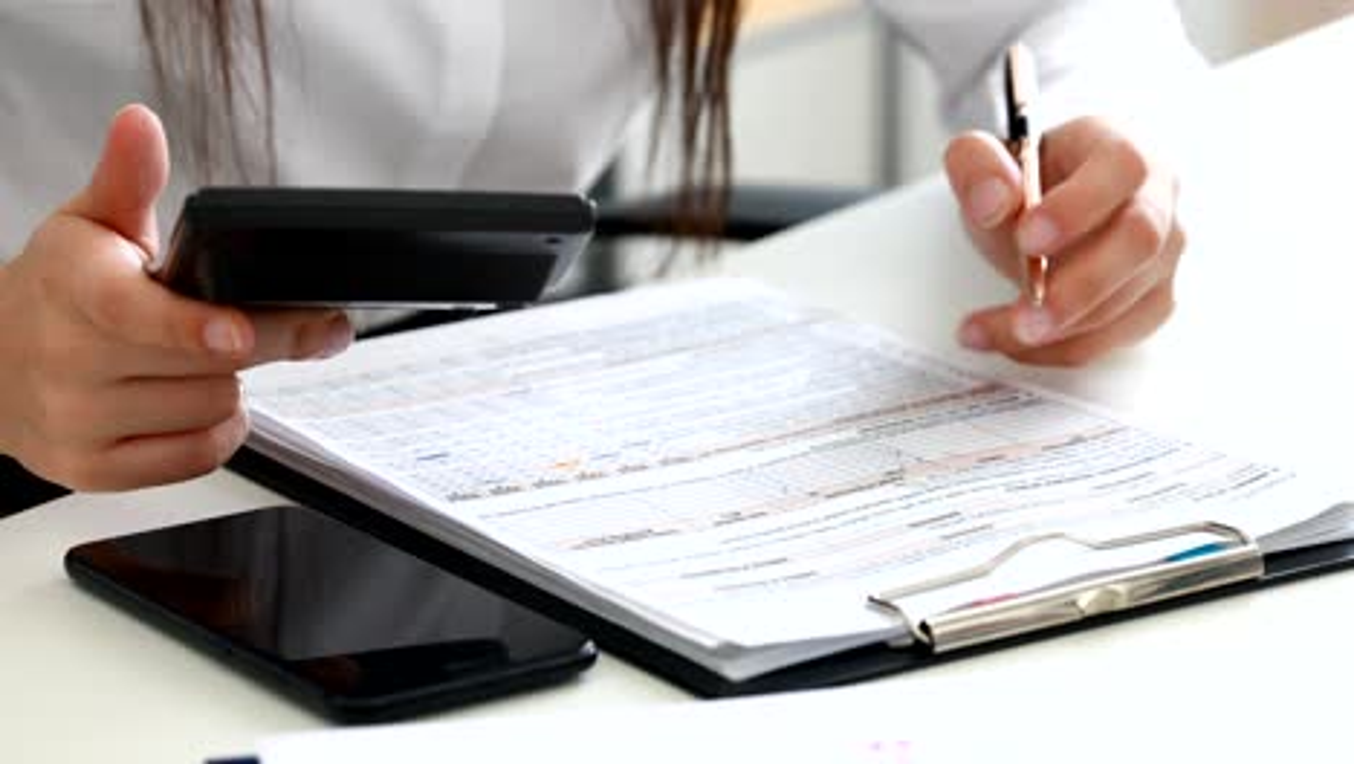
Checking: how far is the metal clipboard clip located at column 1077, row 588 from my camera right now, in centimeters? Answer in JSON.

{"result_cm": 87.7}

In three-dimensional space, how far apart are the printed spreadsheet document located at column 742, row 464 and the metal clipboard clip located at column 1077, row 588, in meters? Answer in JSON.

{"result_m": 0.124}

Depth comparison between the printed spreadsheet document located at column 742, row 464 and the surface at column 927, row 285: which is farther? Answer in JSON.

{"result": "surface at column 927, row 285"}

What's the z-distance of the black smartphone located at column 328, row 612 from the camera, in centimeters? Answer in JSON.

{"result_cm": 86.8}

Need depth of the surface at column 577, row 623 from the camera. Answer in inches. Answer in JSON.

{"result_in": 34.7}

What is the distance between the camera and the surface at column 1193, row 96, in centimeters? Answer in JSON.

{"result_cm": 136.5}

